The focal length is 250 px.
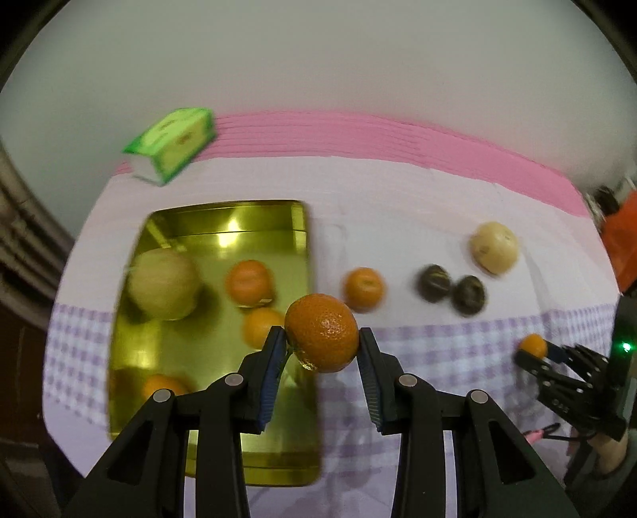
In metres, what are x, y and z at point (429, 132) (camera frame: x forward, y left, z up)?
(0.408, -0.225, 0.280)

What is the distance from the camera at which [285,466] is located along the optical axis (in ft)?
0.519

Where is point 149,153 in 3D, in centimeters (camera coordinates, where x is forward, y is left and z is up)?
(25.3, 23.7, 16.2)

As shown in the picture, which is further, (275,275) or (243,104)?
(243,104)

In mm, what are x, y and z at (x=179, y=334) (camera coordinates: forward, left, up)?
(207, 137, -64)

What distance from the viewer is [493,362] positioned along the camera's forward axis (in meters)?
0.208

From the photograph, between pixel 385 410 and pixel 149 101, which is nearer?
pixel 385 410

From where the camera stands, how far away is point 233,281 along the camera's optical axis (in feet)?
0.668

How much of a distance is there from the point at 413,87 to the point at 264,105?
0.291m

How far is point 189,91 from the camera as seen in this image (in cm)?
33.1

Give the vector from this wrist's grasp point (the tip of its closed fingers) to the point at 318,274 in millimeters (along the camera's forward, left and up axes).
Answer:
(117, 1, 29)

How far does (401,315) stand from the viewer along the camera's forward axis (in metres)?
0.231

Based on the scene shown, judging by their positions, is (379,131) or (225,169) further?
(379,131)

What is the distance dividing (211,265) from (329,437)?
0.677ft

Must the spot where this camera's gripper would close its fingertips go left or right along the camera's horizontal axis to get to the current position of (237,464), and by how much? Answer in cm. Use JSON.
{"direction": "left", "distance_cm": 2.0}

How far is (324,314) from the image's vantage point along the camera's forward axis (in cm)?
10.5

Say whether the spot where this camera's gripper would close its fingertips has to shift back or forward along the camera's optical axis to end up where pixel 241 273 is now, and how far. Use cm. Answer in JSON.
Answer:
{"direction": "forward", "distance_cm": 7.5}

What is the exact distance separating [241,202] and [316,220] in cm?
9.3

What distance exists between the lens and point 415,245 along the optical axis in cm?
27.3

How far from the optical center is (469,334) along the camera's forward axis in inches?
8.81

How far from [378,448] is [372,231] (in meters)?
0.230

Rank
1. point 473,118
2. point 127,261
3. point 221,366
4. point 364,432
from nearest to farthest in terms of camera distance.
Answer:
point 364,432 → point 221,366 → point 127,261 → point 473,118

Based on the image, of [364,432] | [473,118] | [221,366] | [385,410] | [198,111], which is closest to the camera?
[385,410]

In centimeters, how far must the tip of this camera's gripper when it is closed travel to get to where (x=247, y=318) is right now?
8.7

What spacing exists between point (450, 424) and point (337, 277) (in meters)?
0.195

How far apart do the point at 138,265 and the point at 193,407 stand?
6.35 inches

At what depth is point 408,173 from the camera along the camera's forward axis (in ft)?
1.106
